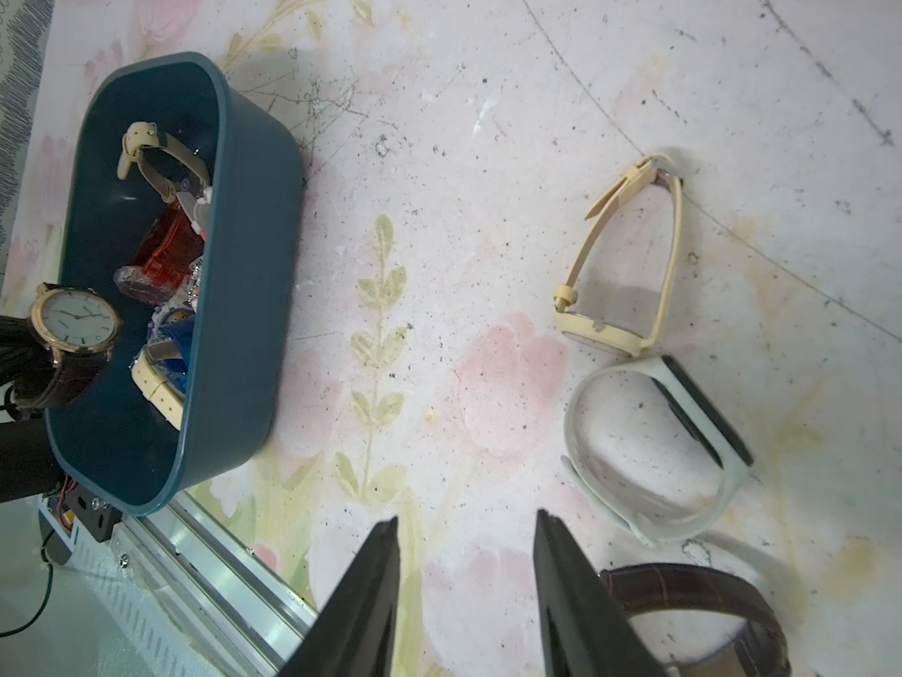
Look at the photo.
Operator: Using pixel coordinates with the origin at the top-left corner, does the brown-strapped watch near (73, 319) have a smaller x value than the cream watch near (654, 169)?
(A) yes
(B) no
Robot: (A) yes
Operator: After an up-down flip of the picture, where would the brown-strapped watch near (73, 319) sit relative to the cream watch near (654, 169): right or left?
(A) left
(B) right
Robot: (A) left
Operator: Counting pixel rows from the top of the image, which of the cream watch near (654, 169) or the brown-strapped watch near (73, 319) has the lower row index?
(A) the brown-strapped watch
(B) the cream watch
Robot: (B) the cream watch
Operator: Which half of the photo could be discarded by mistake without losing the dark teal tray near (120, 449), left or right?
(A) left
(B) right
Robot: (B) right
